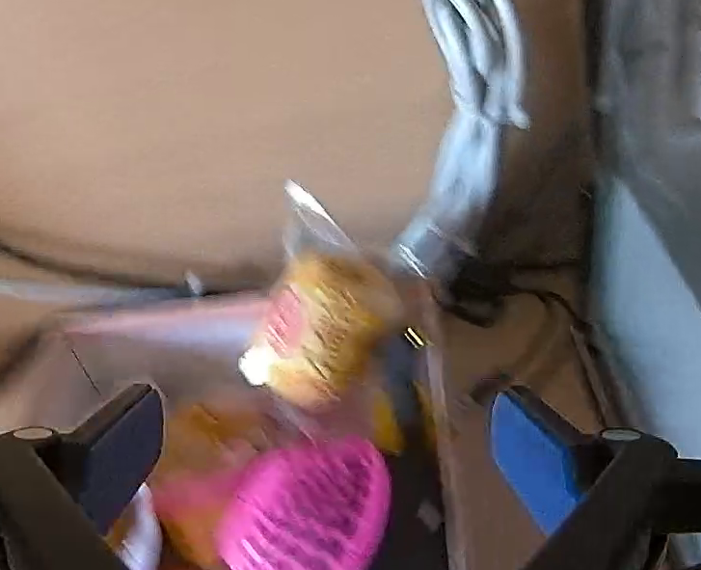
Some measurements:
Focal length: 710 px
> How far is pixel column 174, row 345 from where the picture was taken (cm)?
35.8 cm.
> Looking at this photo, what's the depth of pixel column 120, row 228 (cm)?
38.7 cm.
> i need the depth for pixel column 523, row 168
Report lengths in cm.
34.8 cm.
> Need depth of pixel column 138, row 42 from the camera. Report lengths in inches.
12.4 in.
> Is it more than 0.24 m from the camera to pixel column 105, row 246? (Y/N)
Y.
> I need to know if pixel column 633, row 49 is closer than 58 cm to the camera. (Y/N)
Y.
